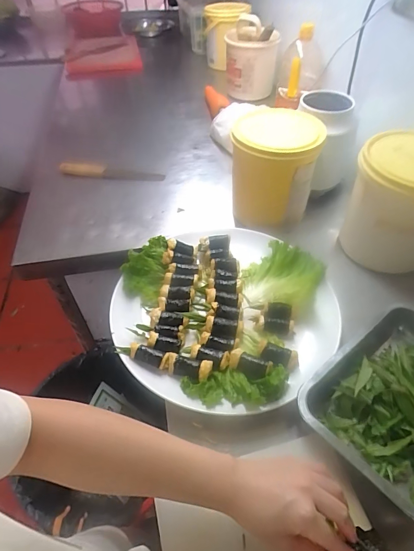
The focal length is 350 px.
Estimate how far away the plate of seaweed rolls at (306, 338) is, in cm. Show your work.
Opposite edges: (109, 322), (342, 322)
Real size ≈ 36.6 cm
Apparent size = 342 − 109 = 233 px
Distance = focal length × real size / apparent size = 350 × 36.6 / 233 = 55.0 cm
